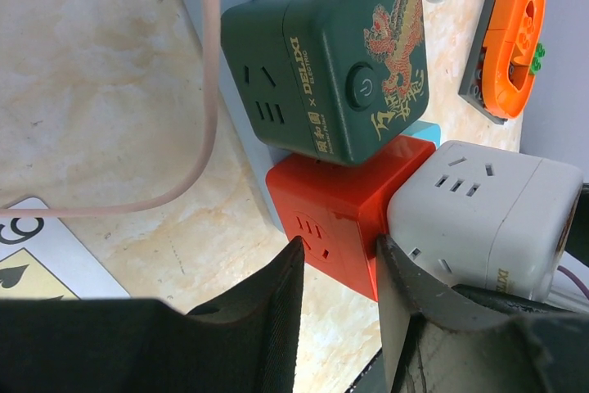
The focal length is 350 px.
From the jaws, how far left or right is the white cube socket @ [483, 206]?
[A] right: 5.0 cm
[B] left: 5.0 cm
A
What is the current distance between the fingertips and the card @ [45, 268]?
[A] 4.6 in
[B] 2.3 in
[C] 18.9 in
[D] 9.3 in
A
